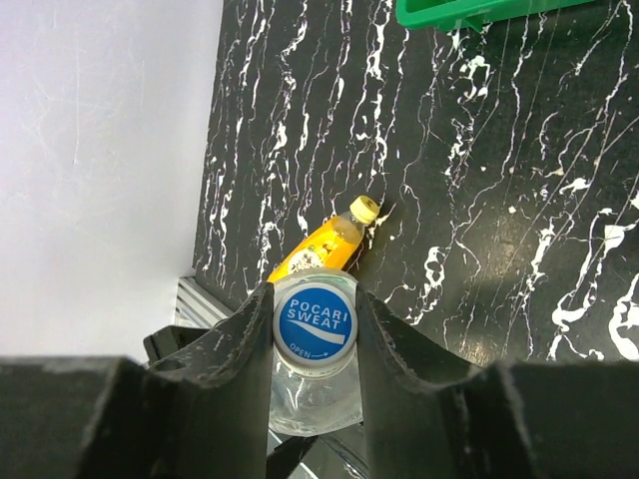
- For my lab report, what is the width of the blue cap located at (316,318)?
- 2.7cm
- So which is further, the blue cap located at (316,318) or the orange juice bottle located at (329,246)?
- My answer is the orange juice bottle.
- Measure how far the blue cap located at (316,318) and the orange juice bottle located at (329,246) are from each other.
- About 32.8cm apart.
